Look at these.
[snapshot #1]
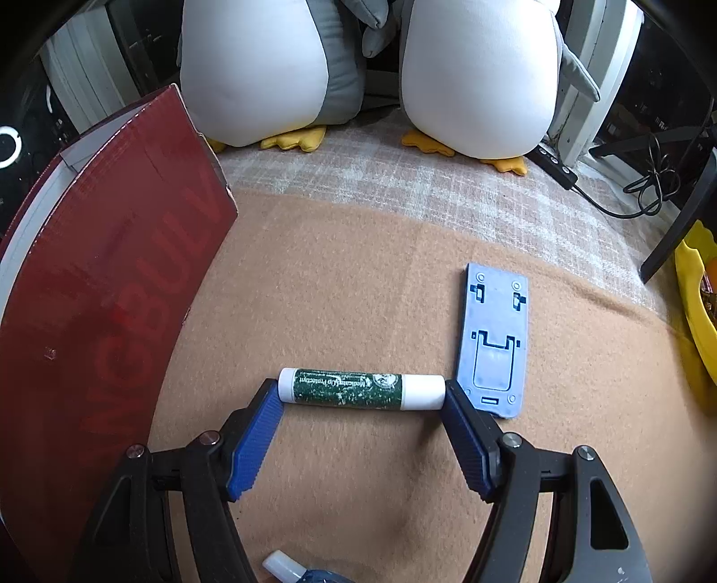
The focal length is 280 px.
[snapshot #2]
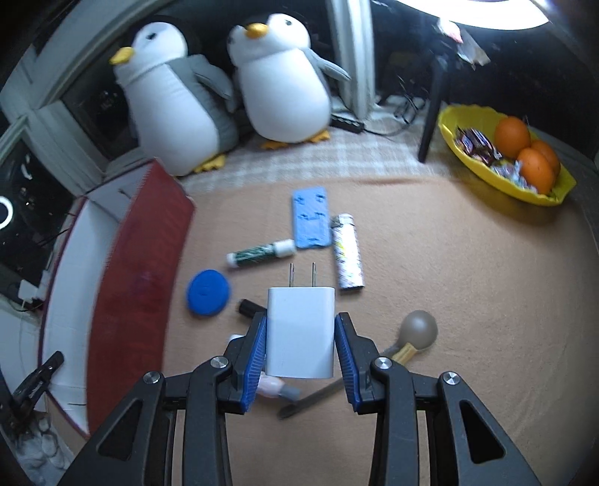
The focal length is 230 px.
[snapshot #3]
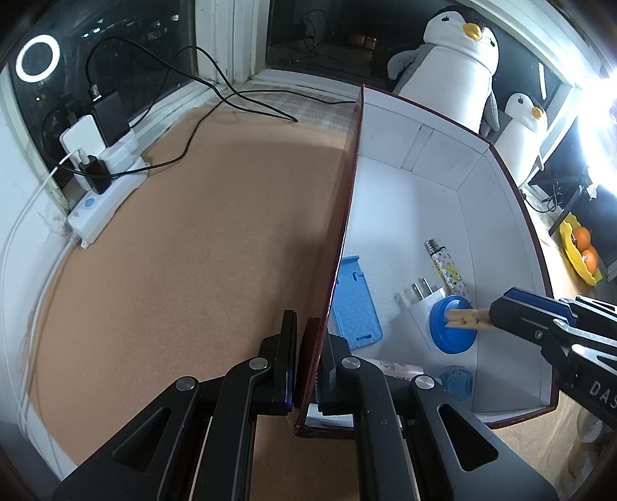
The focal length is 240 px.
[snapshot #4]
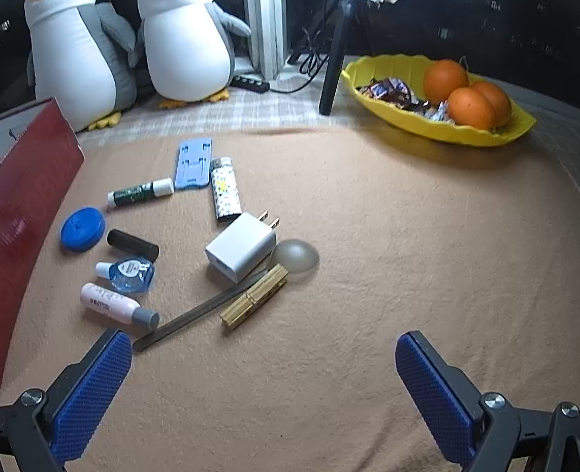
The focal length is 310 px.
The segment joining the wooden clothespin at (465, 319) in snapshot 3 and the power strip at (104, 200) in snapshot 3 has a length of 36cm.
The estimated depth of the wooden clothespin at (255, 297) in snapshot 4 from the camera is 22cm.
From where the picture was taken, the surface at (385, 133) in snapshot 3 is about 26cm away.
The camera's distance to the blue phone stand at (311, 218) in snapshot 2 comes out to 25cm.
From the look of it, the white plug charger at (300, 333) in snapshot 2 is 11cm from the camera.
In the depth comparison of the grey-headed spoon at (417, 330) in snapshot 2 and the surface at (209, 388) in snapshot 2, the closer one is the surface at (209, 388) in snapshot 2.
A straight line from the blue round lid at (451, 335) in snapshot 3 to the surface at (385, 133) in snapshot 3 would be 25cm long.
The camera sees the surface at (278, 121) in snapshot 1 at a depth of 17cm.
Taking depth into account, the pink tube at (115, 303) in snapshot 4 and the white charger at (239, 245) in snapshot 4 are 11cm apart.
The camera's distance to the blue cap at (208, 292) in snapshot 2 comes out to 22cm.
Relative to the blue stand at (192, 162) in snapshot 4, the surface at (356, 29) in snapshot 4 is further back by 8cm.
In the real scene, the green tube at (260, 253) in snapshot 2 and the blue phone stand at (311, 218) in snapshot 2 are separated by 7cm, point to point.
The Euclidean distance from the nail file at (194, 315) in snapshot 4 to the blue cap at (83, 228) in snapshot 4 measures 15cm.
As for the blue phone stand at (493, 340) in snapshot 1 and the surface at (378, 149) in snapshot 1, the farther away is the surface at (378, 149) in snapshot 1.
